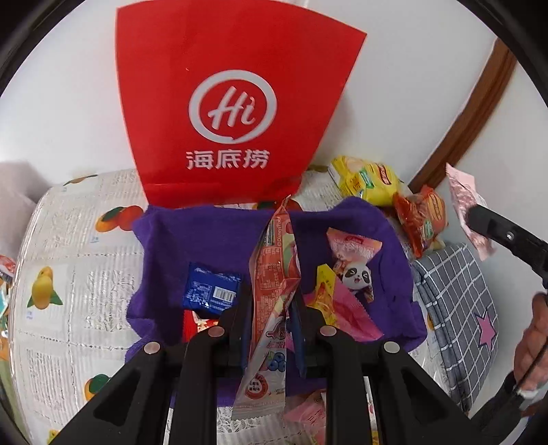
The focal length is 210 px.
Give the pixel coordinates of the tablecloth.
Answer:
(69, 256)

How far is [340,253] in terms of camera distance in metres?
0.241

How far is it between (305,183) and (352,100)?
7.32 inches

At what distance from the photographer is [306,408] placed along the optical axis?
0.159 m

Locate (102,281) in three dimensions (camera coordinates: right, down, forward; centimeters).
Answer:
(-20.8, 5.5, 19.5)

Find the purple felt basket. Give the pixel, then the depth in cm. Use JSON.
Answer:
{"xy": [164, 232], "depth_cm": 22.5}

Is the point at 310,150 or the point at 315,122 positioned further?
the point at 310,150

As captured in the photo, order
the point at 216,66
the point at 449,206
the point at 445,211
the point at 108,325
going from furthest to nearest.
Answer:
the point at 449,206 > the point at 445,211 > the point at 108,325 > the point at 216,66

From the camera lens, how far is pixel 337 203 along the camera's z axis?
1.181 ft

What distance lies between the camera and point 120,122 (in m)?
0.230

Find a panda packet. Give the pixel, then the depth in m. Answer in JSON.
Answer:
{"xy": [354, 274], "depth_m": 0.225}

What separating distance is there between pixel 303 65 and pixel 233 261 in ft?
0.744

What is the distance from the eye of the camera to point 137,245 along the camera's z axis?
23.5cm

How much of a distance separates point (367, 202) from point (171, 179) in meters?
0.293

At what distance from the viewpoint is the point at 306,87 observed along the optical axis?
0.545ft

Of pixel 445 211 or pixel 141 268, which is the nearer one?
pixel 141 268

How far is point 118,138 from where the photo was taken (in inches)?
9.88

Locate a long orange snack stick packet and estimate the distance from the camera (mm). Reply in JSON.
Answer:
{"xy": [274, 274], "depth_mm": 104}

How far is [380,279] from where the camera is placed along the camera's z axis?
0.275m

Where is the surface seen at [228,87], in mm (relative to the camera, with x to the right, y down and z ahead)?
(-37, -135, 152)

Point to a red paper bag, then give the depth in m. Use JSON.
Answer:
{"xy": [233, 102], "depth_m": 0.167}

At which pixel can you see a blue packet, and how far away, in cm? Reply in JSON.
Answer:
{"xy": [211, 291], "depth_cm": 20.7}

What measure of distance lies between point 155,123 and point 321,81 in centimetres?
16.9
